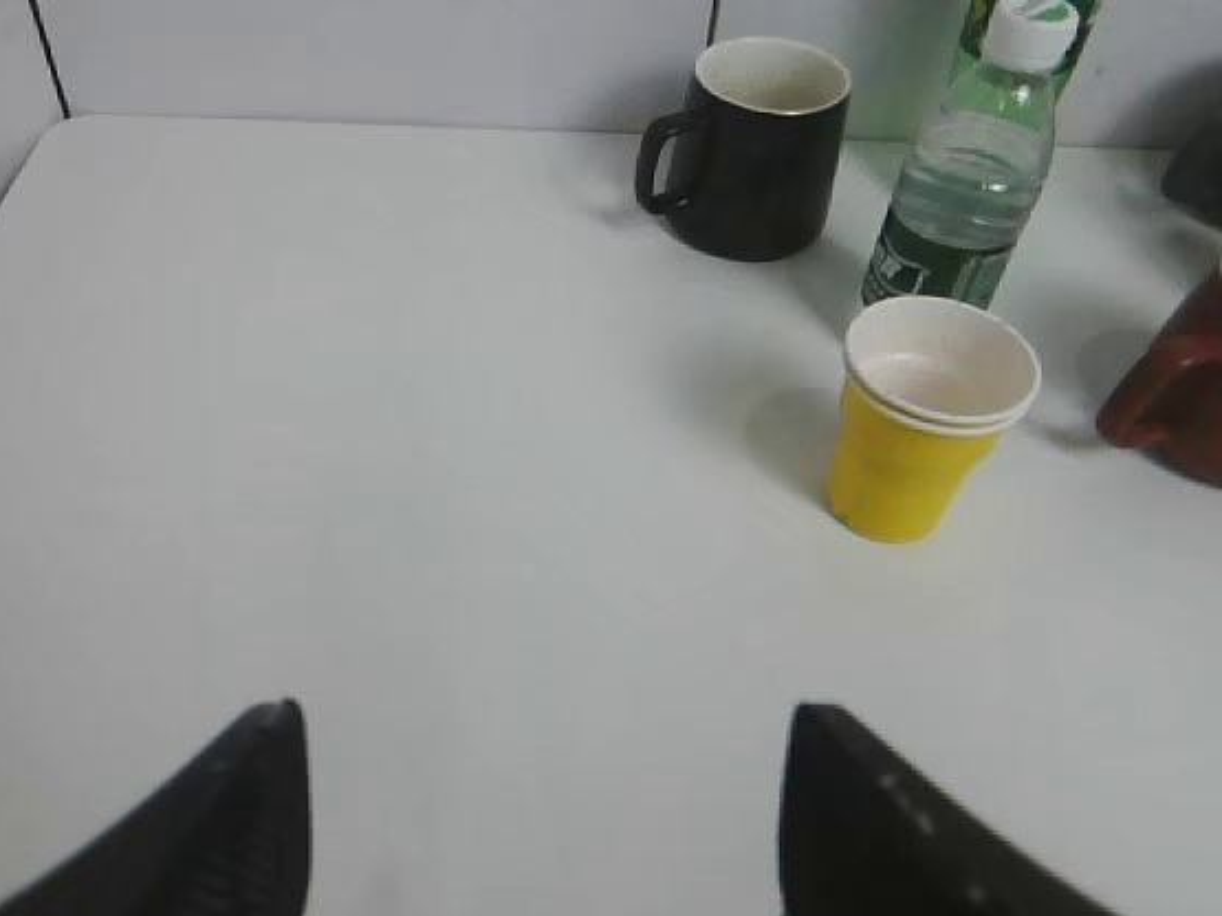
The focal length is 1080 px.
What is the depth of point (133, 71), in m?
0.657
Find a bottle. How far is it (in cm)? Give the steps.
Position in the image: (974, 170)
Endpoints: (920, 133), (1039, 184)
Span in pixels = √((1039 − 920)² + (184 − 133)²) = 129 px
True span ≈ 5.4 cm
Distance from the camera = focal length × true span / span in pixels = 1080 × 5.4 / 129 = 45.2 cm
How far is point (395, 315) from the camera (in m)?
0.549
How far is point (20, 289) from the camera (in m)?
0.553
